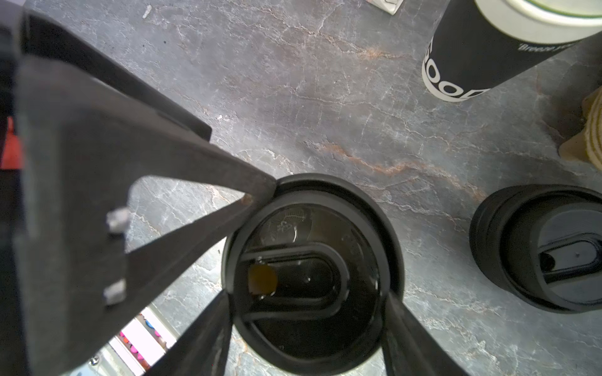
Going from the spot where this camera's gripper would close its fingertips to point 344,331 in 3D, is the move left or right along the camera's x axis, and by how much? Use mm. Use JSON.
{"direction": "right", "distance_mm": 18}

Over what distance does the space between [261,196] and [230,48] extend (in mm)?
213

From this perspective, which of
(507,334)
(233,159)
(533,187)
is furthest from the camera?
(507,334)

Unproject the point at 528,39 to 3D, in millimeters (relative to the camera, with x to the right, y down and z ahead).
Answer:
(117, -70, 110)

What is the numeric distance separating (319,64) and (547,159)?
0.23 meters

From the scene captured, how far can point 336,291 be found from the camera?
0.09 meters

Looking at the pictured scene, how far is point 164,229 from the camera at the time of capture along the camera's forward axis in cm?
23.4

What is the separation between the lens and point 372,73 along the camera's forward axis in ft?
0.71

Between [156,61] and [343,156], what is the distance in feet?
0.80

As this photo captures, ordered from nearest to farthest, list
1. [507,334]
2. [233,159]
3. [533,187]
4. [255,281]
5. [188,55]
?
[233,159], [255,281], [533,187], [507,334], [188,55]

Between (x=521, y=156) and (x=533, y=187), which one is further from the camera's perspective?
(x=521, y=156)

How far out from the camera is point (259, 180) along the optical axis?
9.1cm

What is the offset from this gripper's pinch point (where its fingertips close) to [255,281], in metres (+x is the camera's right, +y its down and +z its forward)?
(-0.021, -0.008, 0.000)

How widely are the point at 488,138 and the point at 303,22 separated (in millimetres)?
215

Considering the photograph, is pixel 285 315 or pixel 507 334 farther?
pixel 507 334

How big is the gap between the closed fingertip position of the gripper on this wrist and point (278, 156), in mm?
151

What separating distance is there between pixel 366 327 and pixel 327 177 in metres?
0.06

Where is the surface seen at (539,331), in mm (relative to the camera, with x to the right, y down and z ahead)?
(202, 122, 182)

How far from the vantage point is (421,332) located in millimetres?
66

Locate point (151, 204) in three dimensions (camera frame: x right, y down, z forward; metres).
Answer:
(-0.173, 0.025, 0.238)

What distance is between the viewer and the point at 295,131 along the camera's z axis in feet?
0.73

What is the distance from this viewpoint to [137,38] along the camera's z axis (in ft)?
0.84

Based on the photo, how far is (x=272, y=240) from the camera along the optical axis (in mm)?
96

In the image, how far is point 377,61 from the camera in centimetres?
21.5

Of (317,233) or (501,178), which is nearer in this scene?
(317,233)

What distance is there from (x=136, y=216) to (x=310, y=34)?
27.1cm

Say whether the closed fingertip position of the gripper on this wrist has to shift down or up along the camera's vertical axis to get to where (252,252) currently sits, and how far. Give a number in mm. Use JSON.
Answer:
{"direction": "up", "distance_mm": 21}
